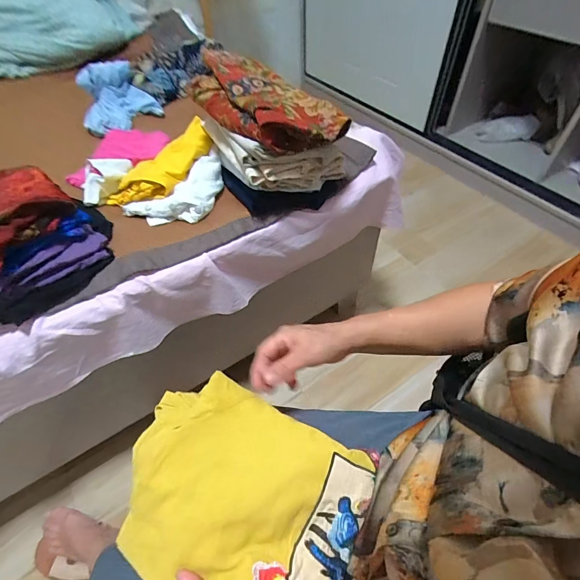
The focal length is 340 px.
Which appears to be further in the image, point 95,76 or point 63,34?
point 63,34

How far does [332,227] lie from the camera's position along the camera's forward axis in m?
0.688

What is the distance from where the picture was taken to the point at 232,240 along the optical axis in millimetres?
611

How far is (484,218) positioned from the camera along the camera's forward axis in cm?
138.2

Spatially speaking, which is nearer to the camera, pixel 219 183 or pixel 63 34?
pixel 219 183

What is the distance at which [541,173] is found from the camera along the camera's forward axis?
1.335 m

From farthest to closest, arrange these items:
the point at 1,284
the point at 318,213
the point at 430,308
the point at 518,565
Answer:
the point at 318,213
the point at 1,284
the point at 430,308
the point at 518,565

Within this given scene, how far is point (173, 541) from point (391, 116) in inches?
87.24

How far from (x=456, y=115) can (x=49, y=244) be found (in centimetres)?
169.5

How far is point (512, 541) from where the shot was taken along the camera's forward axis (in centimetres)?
18.8

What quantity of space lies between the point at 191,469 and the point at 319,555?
0.497 ft

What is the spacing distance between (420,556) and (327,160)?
1.752 ft

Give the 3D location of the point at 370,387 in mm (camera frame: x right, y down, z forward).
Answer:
(228, 276, 967)

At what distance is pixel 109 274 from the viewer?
1.817 ft

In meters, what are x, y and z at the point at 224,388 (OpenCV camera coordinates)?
(-0.079, 0.118, 0.414)

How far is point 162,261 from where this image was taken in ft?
1.913

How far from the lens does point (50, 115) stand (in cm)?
96.9

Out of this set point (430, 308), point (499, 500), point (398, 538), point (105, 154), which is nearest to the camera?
point (499, 500)

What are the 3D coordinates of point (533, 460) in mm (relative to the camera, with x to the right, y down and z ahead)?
(151, 106, 213)

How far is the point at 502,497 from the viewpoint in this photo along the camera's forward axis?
8.49 inches

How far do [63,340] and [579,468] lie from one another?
0.618 metres

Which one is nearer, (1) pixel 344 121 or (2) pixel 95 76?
(1) pixel 344 121

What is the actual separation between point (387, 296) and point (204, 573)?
3.124 feet
